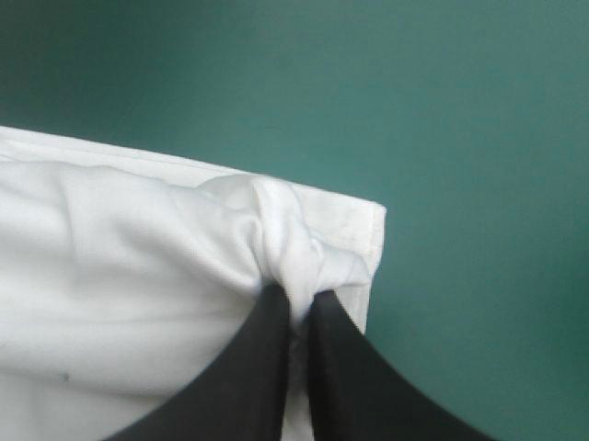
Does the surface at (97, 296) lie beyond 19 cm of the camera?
no
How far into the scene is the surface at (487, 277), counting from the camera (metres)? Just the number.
0.178
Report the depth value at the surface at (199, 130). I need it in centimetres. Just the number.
17.4
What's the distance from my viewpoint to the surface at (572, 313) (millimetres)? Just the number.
180
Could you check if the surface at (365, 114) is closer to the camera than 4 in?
no
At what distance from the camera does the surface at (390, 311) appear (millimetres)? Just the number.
173
